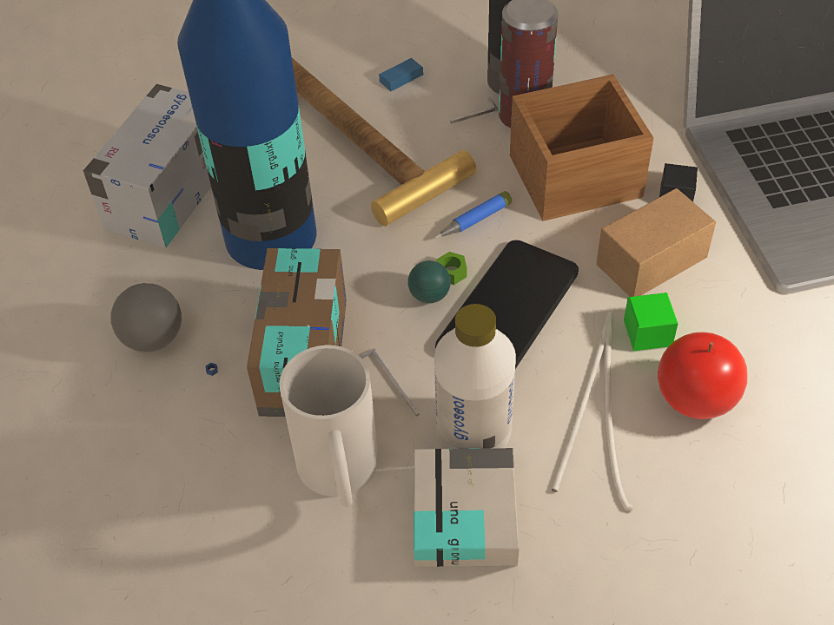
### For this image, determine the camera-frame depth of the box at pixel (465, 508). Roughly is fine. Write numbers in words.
Eight hundred fifty-seven millimetres

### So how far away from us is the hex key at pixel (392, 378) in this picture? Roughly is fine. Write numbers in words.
Nine hundred sixty-six millimetres

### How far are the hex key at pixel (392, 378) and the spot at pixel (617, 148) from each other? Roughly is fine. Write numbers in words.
Two hundred ninety-nine millimetres

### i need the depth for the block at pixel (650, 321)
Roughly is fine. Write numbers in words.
Nine hundred fifty-seven millimetres

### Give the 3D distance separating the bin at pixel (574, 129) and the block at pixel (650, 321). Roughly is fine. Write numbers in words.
Two hundred sixty millimetres

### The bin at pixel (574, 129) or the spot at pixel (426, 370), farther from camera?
The bin at pixel (574, 129)

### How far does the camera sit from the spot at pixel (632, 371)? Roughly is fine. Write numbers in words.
Nine hundred sixty-eight millimetres

